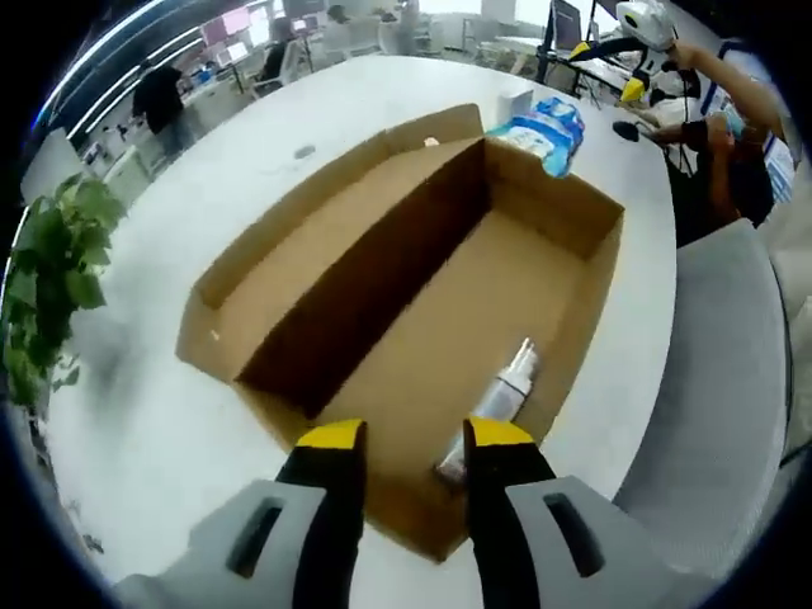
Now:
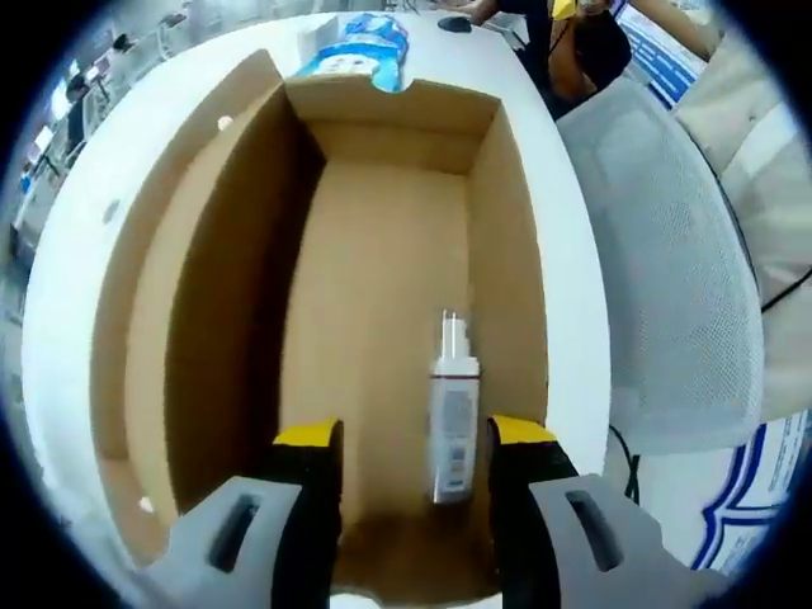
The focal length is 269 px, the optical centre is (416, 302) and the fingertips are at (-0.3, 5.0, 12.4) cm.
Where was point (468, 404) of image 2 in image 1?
[508, 408]
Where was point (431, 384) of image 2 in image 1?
[492, 382]
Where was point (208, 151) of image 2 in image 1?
[410, 156]
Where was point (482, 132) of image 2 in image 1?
[605, 231]
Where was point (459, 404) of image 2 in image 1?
[502, 404]
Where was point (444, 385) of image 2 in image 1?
[500, 386]
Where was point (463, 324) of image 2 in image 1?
[535, 357]
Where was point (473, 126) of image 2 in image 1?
[601, 224]
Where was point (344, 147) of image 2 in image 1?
[507, 205]
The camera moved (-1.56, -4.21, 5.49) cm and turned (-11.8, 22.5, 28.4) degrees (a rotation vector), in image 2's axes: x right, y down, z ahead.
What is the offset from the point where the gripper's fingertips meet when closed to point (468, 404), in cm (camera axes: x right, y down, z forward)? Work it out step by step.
In image 1: (508, 408)
Lens distortion: small
With the camera's turn undone = (508, 408) rotated by (11.8, -22.5, -28.4) degrees = (423, 319)
Shift in y = 319 - 404 = -85 px
Pixels from centre = 319 - 302 = 17 px
Depth = (focal length × move down - pixels from centre × move ahead) / shift = (269 × (-4.21) - 17 × 5.49) / (-85) = (-1132.49 - 93.33) / (-85) = -1225.82 / (-85) = 14.4 cm
Right of the camera ≈ 3.0 cm
Down from the camera ≈ 5.8 cm
Offset = (right, down, depth) - fingertips = (3.0, 5.8, 14.4) - (-0.3, 5.0, 12.4) = (3.3, 0.8, 2.0) cm
Would closing now pinch that exact spot? no
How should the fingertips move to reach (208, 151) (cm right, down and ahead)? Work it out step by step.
In image 1: (410, 156)
Lens distortion: too large to triangulate
Depth ≈ 14.9 cm
Right of the camera ≈ -17.7 cm
Down from the camera ≈ -12.8 cm
Offset = (right, down, depth) - fingertips = (-17.7, -12.8, 14.9) - (-0.3, 5.0, 12.4) = (-17.4, -17.8, 2.5) cm
Would closing now pinch that exact spot? no
